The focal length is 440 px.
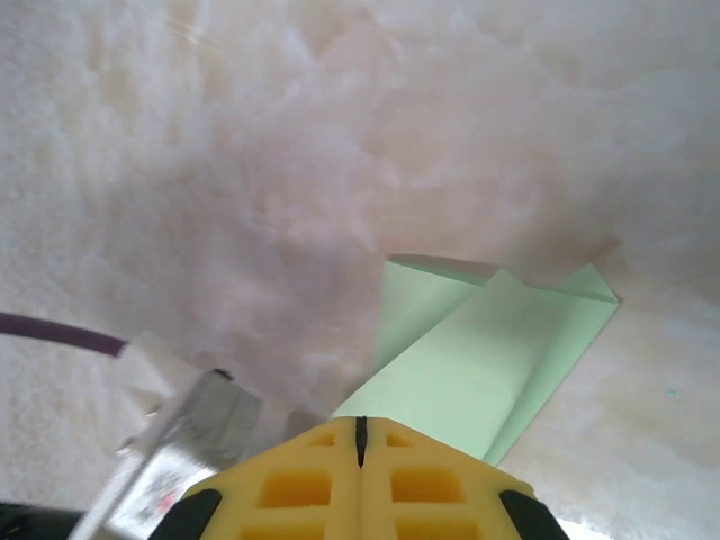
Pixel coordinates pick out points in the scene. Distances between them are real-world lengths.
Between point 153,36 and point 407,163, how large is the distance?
0.742 feet

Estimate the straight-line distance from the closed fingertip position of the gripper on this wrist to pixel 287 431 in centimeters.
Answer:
13.2

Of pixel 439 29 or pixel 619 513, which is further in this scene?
pixel 439 29

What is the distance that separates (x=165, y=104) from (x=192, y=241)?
3.67 inches

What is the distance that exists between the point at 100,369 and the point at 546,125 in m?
0.366

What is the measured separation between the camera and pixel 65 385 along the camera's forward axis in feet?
1.334

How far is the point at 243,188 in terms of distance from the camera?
0.231 meters

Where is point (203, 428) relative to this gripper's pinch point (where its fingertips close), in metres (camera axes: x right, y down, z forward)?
(-0.047, 0.010, 0.036)

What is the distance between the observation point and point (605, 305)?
0.414 ft

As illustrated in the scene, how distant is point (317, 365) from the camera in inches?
7.86

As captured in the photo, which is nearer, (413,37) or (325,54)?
(413,37)

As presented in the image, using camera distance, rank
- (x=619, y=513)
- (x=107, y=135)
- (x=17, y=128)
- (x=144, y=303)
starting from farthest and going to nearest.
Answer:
(x=17, y=128) > (x=107, y=135) > (x=144, y=303) > (x=619, y=513)

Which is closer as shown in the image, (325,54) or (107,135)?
(325,54)

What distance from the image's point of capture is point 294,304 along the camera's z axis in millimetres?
208

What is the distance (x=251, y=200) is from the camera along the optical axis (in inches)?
8.93

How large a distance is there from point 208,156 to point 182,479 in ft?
0.589

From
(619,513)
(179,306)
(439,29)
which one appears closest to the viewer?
(619,513)

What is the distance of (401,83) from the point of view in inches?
6.62

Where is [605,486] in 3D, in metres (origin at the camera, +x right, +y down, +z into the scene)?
(0.071, 0.061, 0.127)

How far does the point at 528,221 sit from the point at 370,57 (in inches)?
3.67

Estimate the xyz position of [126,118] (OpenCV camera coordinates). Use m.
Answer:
(-0.168, -0.112, 0.315)

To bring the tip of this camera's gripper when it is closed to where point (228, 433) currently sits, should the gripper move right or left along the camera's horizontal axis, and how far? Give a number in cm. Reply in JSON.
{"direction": "left", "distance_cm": 4.1}

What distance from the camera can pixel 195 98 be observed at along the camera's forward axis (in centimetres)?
25.8

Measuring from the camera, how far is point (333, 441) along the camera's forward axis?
0.080m

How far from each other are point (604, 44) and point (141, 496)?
18.8 centimetres

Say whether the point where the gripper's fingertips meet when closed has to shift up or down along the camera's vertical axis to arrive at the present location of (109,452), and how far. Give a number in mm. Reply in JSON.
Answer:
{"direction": "down", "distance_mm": 105}

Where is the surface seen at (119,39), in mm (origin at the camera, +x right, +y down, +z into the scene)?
(-176, -172, 320)
